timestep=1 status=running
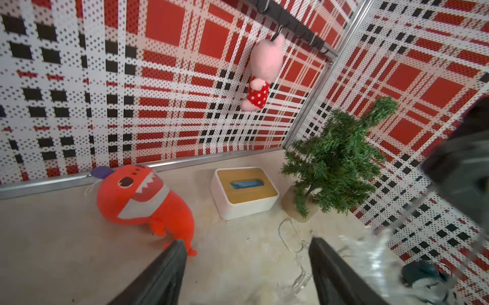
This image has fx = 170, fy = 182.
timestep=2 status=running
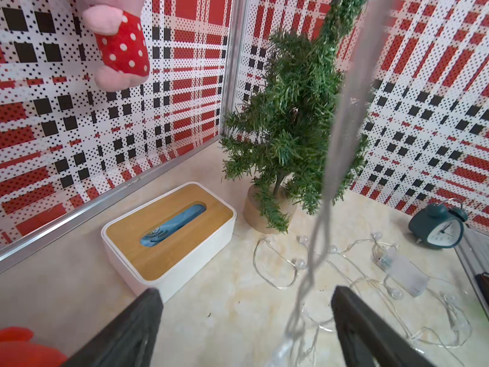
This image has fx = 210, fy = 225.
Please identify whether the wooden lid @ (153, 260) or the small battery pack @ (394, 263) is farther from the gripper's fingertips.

the small battery pack

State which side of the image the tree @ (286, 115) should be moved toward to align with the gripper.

left

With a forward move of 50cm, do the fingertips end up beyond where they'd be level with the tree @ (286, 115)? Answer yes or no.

yes

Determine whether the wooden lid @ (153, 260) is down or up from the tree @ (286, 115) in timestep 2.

down

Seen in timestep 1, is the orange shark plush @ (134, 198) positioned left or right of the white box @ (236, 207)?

left

